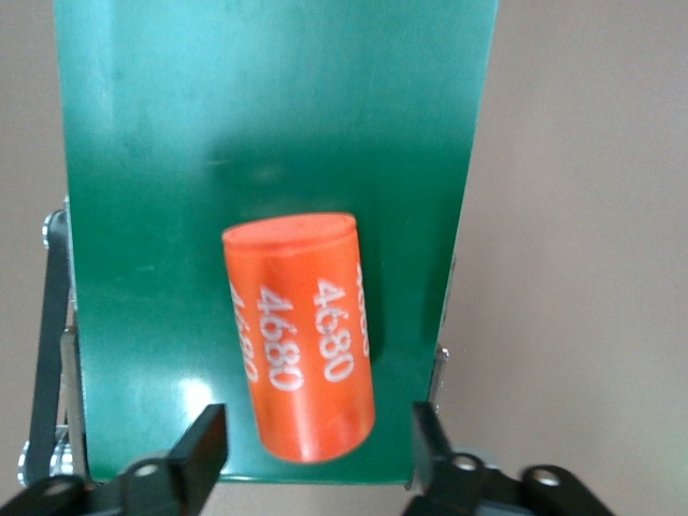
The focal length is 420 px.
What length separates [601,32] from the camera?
0.221 m

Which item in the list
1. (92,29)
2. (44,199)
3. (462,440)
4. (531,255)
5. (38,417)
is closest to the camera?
(92,29)

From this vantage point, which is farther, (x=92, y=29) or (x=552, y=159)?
(x=552, y=159)

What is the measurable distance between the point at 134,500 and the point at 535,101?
248 mm

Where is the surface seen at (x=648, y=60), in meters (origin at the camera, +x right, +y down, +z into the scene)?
(0.166, -0.111, 0.228)

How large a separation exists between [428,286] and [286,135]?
0.081m

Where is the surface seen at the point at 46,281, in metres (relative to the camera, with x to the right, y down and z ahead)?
(-0.135, 0.008, 0.185)

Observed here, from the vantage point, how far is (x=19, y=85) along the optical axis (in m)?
0.203

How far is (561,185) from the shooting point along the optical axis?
0.794ft

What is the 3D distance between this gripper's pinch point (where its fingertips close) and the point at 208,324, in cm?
6.0

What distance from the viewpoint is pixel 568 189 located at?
0.243m

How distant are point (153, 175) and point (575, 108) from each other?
22.1 centimetres

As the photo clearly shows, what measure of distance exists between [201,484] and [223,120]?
12.1 centimetres

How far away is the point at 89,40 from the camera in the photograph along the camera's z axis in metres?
0.139

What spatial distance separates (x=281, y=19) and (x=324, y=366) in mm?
119

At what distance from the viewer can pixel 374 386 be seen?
0.184 meters

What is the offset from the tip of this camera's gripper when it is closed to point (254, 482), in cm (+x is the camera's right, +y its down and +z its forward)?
(-3.4, 4.3, 3.4)

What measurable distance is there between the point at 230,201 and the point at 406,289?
0.078 m

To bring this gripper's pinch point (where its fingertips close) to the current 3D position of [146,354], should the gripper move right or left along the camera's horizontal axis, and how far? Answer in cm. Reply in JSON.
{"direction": "left", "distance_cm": 7.3}

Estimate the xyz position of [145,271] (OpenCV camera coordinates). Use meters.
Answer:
(-0.079, 0.003, 0.162)

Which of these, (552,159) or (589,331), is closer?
(552,159)

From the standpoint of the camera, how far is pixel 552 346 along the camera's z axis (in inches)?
10.66

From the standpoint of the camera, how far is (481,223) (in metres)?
0.243

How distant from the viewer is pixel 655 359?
0.923 ft

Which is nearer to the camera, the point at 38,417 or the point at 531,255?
the point at 38,417

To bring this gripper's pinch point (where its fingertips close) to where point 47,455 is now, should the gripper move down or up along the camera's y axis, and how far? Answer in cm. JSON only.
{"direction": "down", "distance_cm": 2.4}

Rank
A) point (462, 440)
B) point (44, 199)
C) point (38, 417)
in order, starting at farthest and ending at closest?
point (462, 440)
point (44, 199)
point (38, 417)
